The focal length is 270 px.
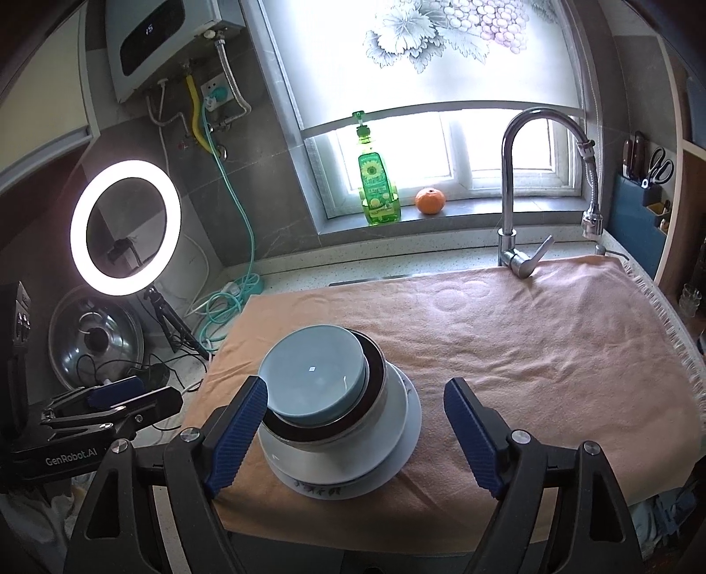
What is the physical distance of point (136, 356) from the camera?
574mm

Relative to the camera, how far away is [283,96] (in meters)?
0.502

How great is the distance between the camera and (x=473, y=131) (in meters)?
0.584

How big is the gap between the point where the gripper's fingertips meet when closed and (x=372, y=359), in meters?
0.137

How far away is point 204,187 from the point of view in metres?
0.642

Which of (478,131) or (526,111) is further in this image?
(478,131)

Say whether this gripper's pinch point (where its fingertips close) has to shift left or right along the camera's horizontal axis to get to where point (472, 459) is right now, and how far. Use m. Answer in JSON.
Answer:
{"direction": "right", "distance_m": 0.043}

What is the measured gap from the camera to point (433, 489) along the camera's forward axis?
0.780ft

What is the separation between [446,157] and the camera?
2.103 ft

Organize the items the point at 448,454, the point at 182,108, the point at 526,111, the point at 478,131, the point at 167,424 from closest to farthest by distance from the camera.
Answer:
1. the point at 448,454
2. the point at 526,111
3. the point at 167,424
4. the point at 182,108
5. the point at 478,131

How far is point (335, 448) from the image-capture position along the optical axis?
0.791 ft

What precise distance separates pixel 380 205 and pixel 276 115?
1.110 ft

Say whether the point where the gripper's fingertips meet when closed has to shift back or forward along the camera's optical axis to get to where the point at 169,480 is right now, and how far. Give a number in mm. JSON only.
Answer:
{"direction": "back", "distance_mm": 76}

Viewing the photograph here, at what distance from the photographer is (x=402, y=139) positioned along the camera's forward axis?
62.9 cm

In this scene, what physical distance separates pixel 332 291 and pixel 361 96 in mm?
477

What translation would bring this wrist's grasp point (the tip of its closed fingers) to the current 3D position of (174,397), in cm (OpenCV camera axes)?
(-11.8, 2.2, 1.3)

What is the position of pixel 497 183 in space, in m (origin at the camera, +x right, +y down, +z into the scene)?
(0.407, -0.352, 0.642)

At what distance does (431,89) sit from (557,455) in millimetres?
700

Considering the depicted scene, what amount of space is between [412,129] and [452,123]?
0.110 m

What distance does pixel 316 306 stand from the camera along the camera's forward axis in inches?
21.49

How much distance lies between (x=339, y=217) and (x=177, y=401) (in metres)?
0.708

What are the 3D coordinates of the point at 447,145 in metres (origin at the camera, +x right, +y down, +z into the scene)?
(0.249, -0.433, 0.611)

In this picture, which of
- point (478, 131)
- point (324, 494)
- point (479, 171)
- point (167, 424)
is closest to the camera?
point (324, 494)

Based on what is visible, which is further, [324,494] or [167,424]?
[167,424]

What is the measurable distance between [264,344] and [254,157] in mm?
462

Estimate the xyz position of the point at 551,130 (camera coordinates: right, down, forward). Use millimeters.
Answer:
(582, -523, 517)

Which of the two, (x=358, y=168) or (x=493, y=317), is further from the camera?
(x=358, y=168)
